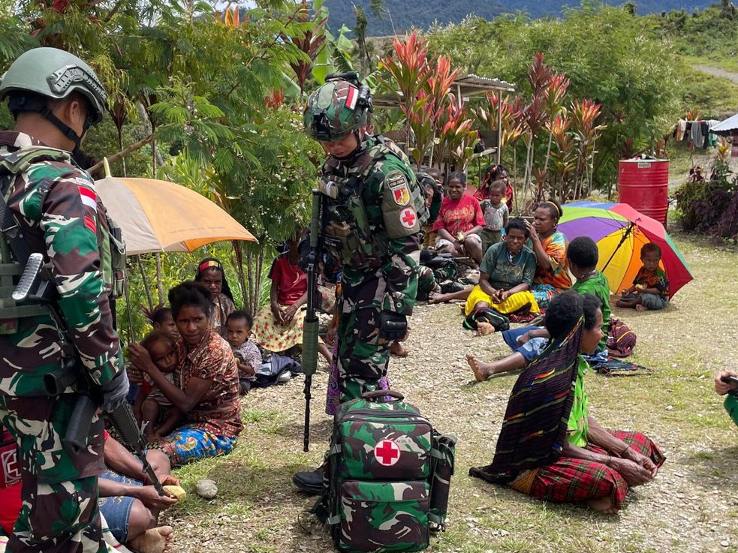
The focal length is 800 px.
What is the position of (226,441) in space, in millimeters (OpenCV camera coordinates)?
(-986, 1141, 5458)

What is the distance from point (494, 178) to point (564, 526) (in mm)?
8647

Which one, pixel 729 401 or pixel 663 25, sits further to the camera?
pixel 663 25

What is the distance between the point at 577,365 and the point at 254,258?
188 inches

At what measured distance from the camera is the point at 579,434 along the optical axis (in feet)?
15.5

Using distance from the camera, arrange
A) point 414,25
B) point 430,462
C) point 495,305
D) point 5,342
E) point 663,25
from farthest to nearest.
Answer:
1. point 663,25
2. point 414,25
3. point 495,305
4. point 430,462
5. point 5,342

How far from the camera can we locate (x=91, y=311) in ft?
8.68

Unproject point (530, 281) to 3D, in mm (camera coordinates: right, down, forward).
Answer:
(1778, 65, 9050)

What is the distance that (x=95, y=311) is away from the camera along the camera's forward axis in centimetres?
266

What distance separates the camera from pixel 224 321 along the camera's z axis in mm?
7155

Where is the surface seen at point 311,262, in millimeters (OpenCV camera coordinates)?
(-360, -86, 4955)

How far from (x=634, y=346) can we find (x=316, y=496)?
459cm

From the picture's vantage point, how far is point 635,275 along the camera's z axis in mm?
10263

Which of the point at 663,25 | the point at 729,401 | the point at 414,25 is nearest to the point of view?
the point at 729,401

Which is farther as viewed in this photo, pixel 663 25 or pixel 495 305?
pixel 663 25

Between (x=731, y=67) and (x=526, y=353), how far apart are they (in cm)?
4042

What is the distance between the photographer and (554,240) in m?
9.26

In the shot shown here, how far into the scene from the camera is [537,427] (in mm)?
4606

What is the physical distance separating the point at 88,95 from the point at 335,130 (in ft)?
5.97

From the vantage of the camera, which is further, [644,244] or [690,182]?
[690,182]

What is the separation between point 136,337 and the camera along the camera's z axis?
6.39 m

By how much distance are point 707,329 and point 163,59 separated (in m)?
6.61

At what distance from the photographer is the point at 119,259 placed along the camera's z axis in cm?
297
